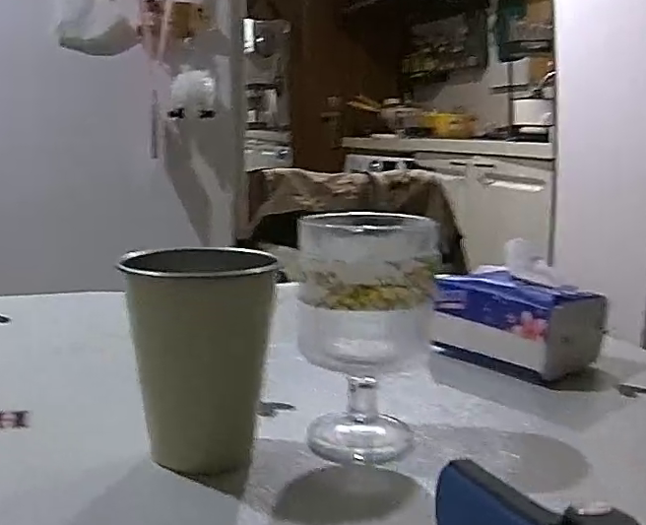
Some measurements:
Q: Tell me how far into the scene the spot at <132, 288> sits, measured from the camera. No need to be exact.
A: The spot at <132, 288> has a depth from the camera of 333 millimeters.
Q: Can you tell if the spot at <138, 402> is more than 1000 millimeters away from the camera? True or false?
A: False
Q: Is the spot at <412, 8> located more distant from the camera compared to the spot at <429, 306>? True or false?
A: True
Q: The spot at <582, 72> and the spot at <23, 141>: which one is nearer to the camera?
A: Of the spot at <582, 72> and the spot at <23, 141>, the lower depth value goes to the spot at <23, 141>.
Q: Less than 300 millimeters from the camera: is that where the spot at <452, 397> is? True or false?
A: False
